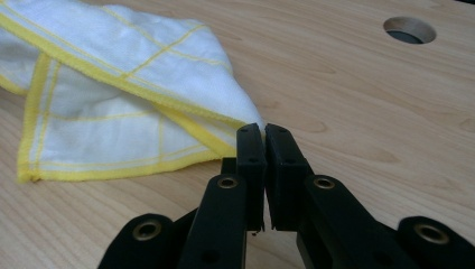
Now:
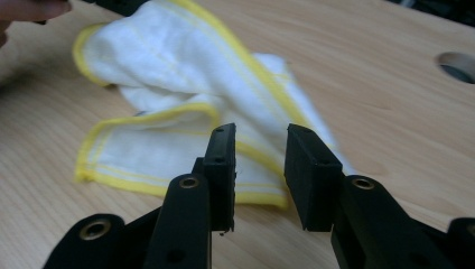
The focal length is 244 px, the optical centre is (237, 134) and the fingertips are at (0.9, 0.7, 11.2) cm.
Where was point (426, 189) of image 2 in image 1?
[364, 141]
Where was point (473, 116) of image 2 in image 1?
[415, 72]
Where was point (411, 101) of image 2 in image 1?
[357, 64]
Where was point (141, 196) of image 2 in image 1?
[92, 184]
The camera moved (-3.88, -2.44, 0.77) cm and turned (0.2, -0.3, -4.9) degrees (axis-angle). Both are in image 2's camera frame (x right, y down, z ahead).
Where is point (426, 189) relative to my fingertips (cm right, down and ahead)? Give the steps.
Same point in image 1: (364, 141)
Lens distortion: small
With the camera's turn undone = (364, 141) rotated by (-0.2, 0.3, 4.9) degrees = (365, 153)
Shift in x = 365 − 426 = -61 px
Pixels from centre = 365 − 237 = 128 px
Depth = (focal length × move right − pixels from centre × move ahead) / shift = (244 × (-3.88) − 128 × 0.77) / (-61) = (-946.72 − 98.56) / (-61) = -1045.28 / (-61) = 17.1 cm
Right of the camera ≈ 13.4 cm
Down from the camera ≈ 4.0 cm
From the fingertips = (right, down, depth) − fingertips = (13.4, 4.0, 17.1) − (0.9, 0.7, 11.2) = (12.5, 3.3, 5.9) cm
Would the fingertips close on that exact spot? no
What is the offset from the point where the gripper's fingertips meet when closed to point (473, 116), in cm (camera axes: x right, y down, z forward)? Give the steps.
Same point in image 1: (415, 72)
Lens distortion: small
With the camera's turn undone = (415, 72) rotated by (-0.2, 0.3, 4.9) degrees = (421, 88)
Shift in x = 421 − 473 = -52 px
Pixels from centre = 421 − 237 = 184 px
Depth = (focal length × move right − pixels from centre × move ahead) / shift = (244 × (-3.88) − 184 × 0.77) / (-52) = (-946.72 − 141.68) / (-52) = -1088.4 / (-52) = 20.9 cm
Right of the camera ≈ 20.4 cm
Down from the camera ≈ -1.6 cm
From the fingertips = (right, down, depth) − fingertips = (20.4, -1.6, 20.9) − (0.9, 0.7, 11.2) = (19.5, -2.3, 9.7) cm
Would the fingertips close on that exact spot? no
